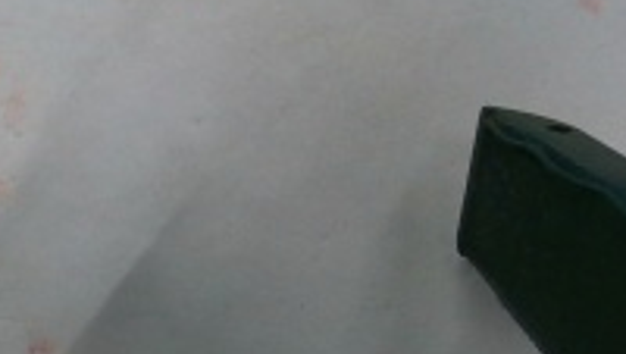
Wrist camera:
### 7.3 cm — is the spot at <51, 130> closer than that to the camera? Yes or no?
no

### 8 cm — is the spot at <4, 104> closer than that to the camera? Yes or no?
no

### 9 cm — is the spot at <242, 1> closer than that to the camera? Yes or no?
no

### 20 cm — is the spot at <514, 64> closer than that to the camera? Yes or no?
yes

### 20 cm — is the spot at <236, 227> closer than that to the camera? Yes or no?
yes

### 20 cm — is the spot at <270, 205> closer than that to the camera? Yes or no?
yes

